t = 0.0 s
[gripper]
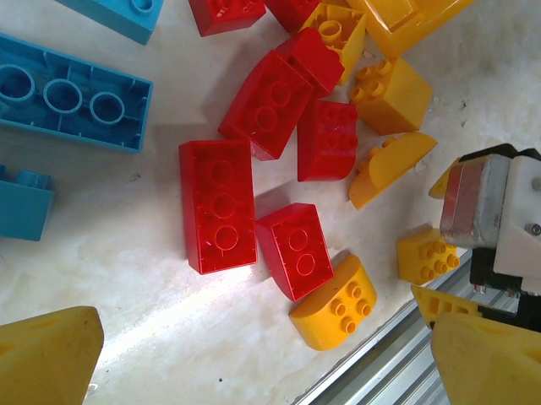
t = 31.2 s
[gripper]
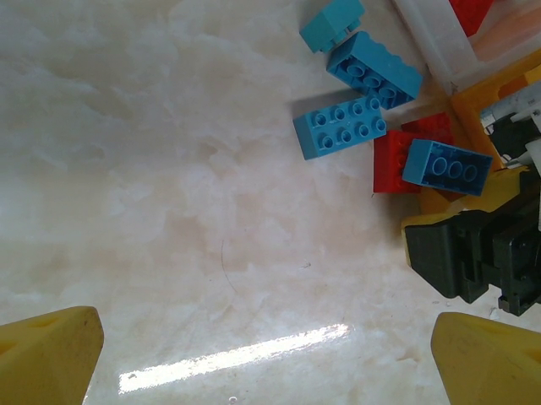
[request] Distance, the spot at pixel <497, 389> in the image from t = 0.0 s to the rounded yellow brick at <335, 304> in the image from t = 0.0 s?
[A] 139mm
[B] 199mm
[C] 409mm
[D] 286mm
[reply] [A]
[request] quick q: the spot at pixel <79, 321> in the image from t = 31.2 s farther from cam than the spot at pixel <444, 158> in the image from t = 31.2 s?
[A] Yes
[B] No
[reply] [B]
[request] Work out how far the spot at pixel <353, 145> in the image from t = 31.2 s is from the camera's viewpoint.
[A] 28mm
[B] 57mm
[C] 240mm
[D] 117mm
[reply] [C]
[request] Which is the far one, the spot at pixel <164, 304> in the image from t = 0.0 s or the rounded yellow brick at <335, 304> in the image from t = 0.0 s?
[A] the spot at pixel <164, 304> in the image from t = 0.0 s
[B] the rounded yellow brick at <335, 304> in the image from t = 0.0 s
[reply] [B]
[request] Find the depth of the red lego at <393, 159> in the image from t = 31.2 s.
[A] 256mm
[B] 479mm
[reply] [A]
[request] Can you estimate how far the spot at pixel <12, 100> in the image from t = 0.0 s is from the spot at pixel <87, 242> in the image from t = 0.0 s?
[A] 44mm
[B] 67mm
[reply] [B]
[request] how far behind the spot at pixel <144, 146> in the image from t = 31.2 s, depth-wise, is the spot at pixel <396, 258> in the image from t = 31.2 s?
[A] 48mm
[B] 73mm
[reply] [B]
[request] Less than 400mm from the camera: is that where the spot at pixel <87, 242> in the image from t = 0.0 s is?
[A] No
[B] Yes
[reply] [B]
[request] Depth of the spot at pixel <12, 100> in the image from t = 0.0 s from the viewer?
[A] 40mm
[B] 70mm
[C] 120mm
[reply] [C]
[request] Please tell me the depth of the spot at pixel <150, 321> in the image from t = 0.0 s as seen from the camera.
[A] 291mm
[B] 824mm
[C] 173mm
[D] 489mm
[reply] [C]
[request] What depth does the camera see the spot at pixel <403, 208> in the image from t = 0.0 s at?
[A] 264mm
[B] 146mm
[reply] [A]
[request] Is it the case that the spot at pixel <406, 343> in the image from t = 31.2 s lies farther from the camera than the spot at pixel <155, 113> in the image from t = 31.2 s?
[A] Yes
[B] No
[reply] [A]
